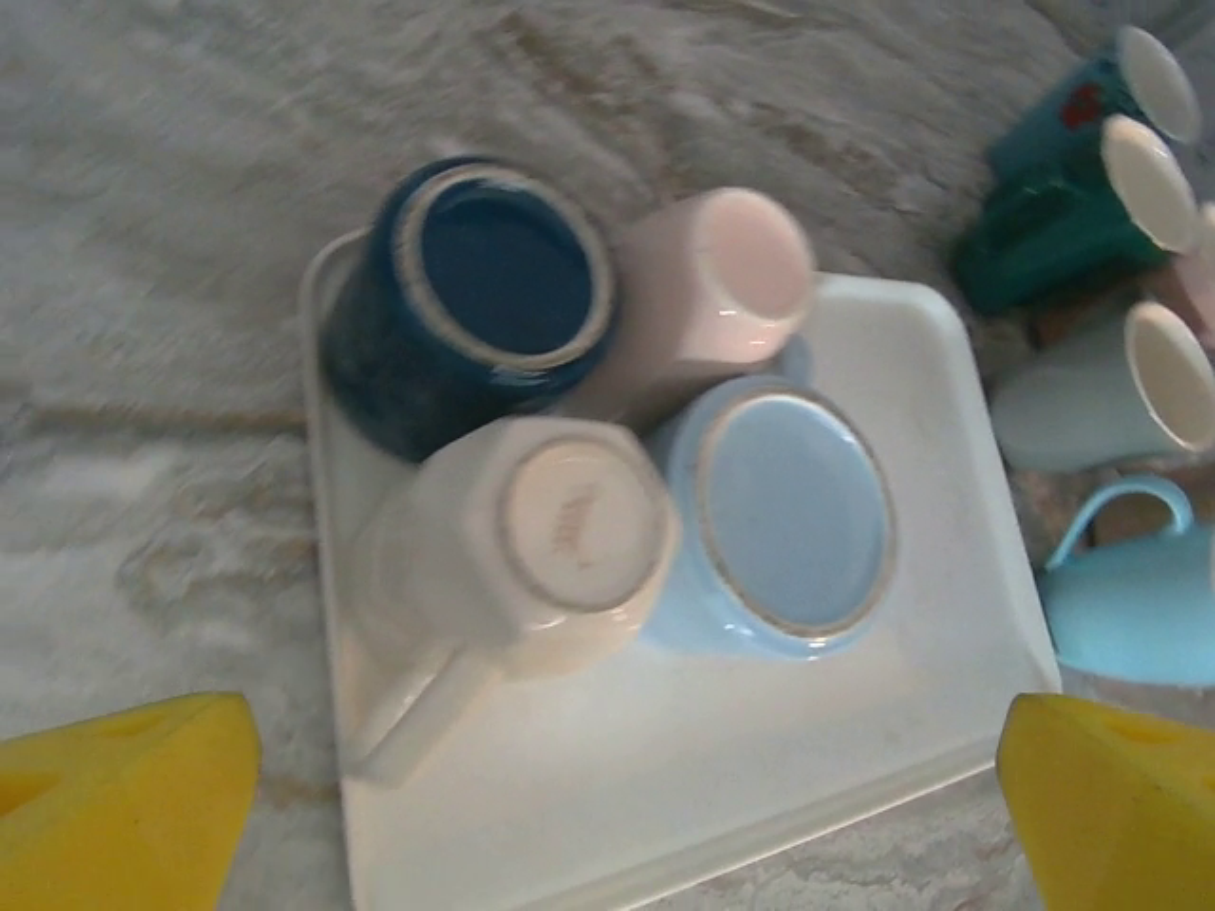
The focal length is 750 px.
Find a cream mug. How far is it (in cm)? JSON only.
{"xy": [517, 564], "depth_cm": 18.2}
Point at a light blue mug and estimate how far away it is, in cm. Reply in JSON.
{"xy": [1128, 606], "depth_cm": 38.2}
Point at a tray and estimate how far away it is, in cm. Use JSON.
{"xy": [610, 786], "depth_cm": 29.1}
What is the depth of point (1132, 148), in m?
0.415
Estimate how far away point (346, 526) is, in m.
0.270
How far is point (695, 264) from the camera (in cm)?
24.8
